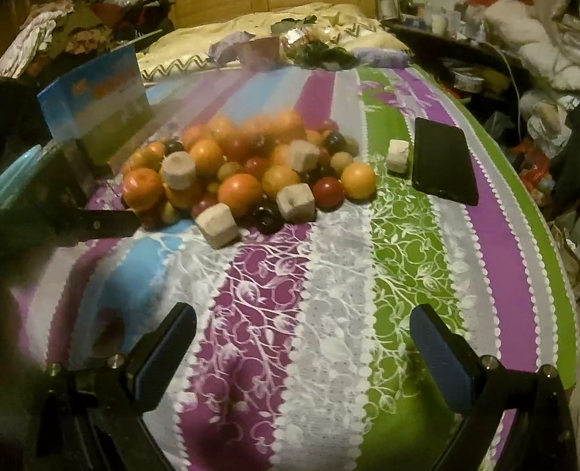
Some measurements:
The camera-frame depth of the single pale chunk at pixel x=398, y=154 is 23.0cm.
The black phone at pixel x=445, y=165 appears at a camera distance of 24.2cm.
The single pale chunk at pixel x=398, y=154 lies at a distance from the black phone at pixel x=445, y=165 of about 6.7cm.
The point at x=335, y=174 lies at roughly 24.6cm from the camera.
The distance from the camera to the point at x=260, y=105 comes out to 40.4cm.
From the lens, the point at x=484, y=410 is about 4.3cm away.
